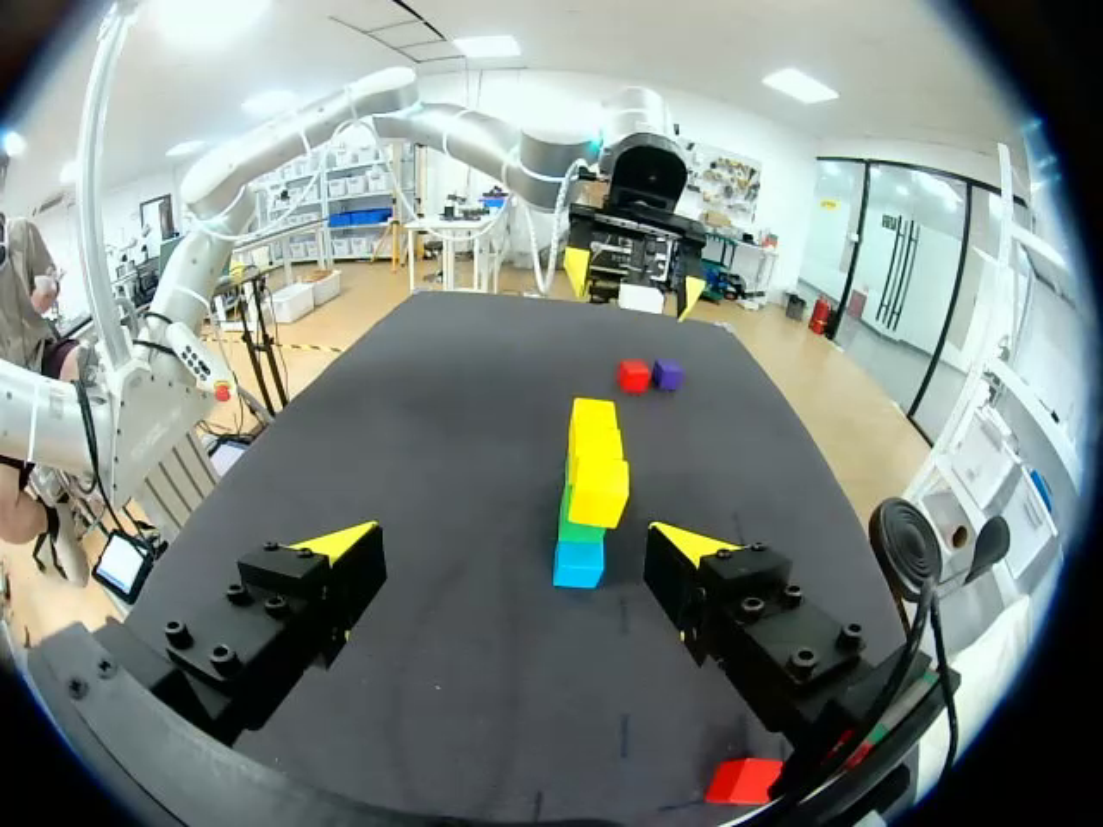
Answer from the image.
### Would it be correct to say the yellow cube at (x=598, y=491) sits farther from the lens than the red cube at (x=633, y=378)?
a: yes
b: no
b

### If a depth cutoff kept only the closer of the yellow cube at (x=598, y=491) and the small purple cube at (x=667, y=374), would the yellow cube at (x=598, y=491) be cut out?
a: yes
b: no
b

